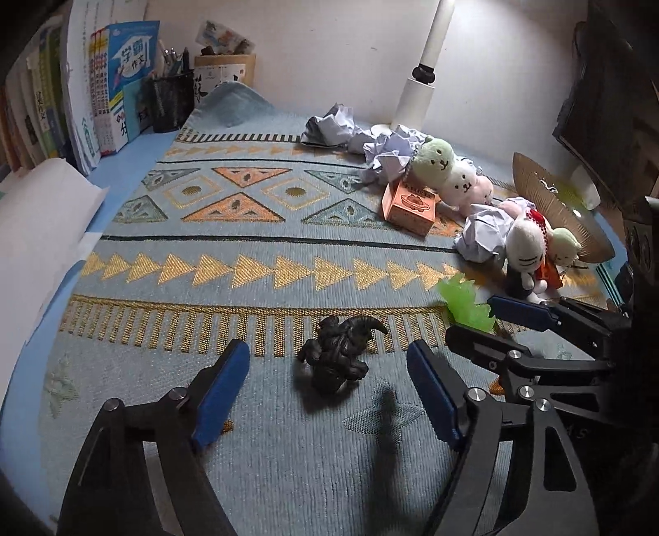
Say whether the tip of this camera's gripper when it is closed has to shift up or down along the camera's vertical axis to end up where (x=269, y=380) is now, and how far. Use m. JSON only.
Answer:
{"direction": "down", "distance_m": 0.019}

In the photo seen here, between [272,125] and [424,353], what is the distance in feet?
1.225

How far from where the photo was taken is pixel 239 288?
15.1 cm

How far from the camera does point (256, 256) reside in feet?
0.557

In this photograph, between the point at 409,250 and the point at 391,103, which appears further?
the point at 391,103

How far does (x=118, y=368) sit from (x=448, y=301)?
218 millimetres

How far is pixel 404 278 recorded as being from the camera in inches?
7.09

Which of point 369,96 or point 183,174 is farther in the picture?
point 369,96

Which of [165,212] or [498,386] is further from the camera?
[165,212]

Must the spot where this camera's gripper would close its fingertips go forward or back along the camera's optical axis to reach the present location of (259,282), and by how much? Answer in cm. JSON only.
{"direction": "forward", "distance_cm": 2.7}

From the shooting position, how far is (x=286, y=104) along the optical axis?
14.27 inches

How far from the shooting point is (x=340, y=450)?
0.102 meters

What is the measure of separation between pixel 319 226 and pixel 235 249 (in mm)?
69

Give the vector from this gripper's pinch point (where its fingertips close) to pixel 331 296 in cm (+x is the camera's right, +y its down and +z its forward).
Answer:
(0.3, -2.1, 3.0)

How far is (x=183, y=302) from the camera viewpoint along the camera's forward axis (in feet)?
0.451

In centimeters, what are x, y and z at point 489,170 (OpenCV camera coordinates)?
(34.1, -21.8, 41.7)

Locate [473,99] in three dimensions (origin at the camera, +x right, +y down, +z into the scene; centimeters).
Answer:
(29.5, -35.2, 35.2)

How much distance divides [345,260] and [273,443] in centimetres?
12.8

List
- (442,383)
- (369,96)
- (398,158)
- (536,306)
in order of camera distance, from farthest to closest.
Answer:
(369,96) > (398,158) > (536,306) > (442,383)

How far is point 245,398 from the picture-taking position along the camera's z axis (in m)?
0.111

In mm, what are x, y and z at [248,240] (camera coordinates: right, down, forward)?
(-57, -25, 178)

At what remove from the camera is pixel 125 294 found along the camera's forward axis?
13.0cm

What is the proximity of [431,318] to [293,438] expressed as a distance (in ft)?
0.380

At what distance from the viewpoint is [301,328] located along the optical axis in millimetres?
142

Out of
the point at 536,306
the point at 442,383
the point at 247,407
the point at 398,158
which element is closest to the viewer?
the point at 442,383

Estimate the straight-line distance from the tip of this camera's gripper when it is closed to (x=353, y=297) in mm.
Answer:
42

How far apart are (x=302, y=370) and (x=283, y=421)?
0.030m
